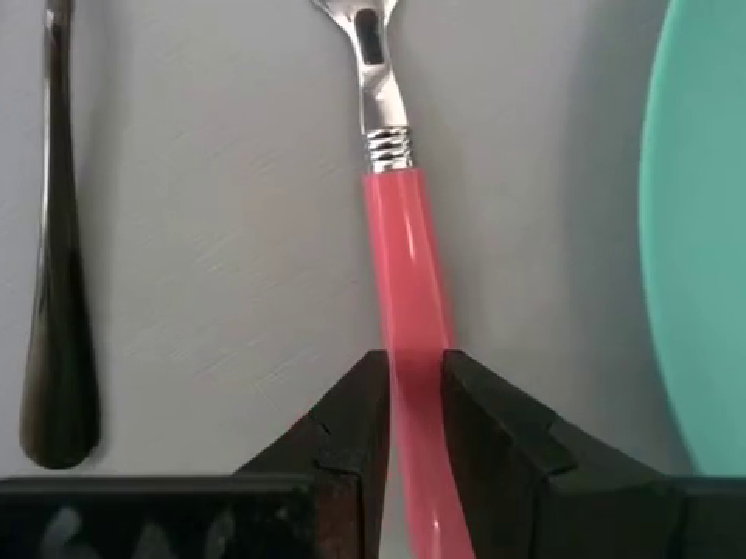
Operator: hey, in this photo is the spoon near (x=58, y=247) on the left or right side of the fork near (x=403, y=266)?
Robot: Left
Operator: Does a 3 cm forward stroke of the gripper carry the fingertips past the spoon near (x=58, y=247)? True or false?
Robot: True
Operator: To increase the distance from the spoon near (x=58, y=247), which vertical direction in the image should the gripper take?
Robot: Down
